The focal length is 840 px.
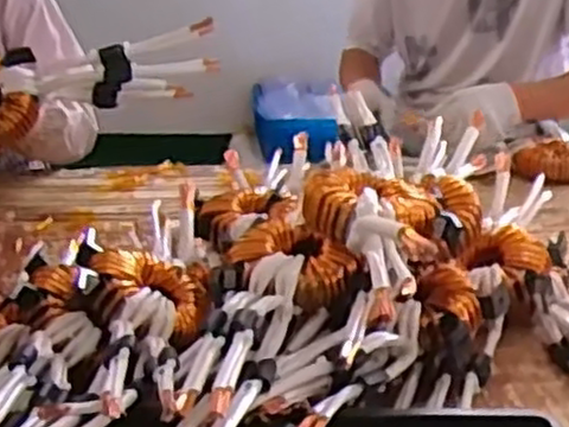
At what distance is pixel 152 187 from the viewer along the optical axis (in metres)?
1.203

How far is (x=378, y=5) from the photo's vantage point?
1.584 m

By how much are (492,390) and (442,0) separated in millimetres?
883

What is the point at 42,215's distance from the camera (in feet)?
3.601

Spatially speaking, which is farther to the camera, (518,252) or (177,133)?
(177,133)

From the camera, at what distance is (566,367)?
0.837 m

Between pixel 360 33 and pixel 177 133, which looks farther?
pixel 177 133

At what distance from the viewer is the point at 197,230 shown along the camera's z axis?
93.0cm

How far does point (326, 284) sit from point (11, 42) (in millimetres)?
732

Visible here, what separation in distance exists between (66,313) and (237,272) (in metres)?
0.155

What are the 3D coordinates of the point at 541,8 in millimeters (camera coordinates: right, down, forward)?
(433, -345, 1414)

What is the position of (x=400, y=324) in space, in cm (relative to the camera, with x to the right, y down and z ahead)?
(10.6, 10.2, 76.7)

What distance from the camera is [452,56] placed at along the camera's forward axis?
1.512m

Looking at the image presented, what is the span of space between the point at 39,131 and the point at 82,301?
48.6 centimetres

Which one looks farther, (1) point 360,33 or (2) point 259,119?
(2) point 259,119

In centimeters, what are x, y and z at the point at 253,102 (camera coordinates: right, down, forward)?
(-10.7, -37.9, 288.5)

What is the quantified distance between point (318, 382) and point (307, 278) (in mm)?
93

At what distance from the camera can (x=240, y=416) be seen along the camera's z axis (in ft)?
1.953

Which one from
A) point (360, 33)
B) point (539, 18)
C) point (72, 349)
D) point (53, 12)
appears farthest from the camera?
point (360, 33)

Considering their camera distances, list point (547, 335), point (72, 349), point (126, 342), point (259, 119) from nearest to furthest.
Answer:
point (126, 342), point (72, 349), point (547, 335), point (259, 119)

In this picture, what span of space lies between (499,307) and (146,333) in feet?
1.079

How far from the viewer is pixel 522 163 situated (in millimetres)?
1264

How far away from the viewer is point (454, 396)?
0.769m
